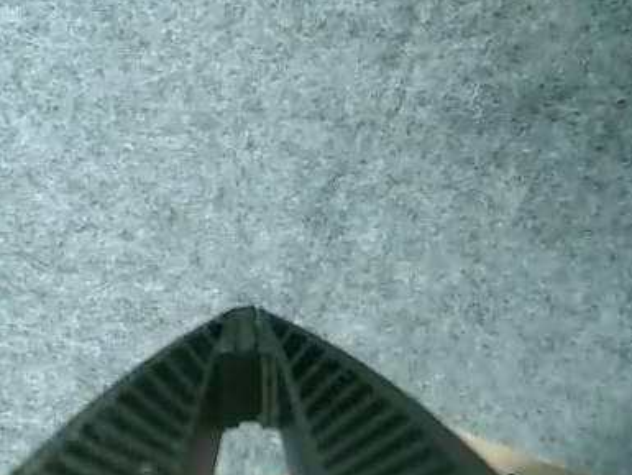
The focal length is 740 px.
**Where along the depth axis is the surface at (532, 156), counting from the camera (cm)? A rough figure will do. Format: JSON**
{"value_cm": 22}

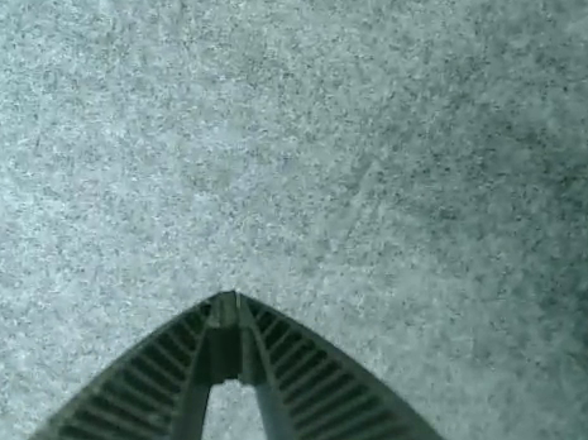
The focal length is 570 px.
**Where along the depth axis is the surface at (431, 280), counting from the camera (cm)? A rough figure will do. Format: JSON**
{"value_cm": 26}

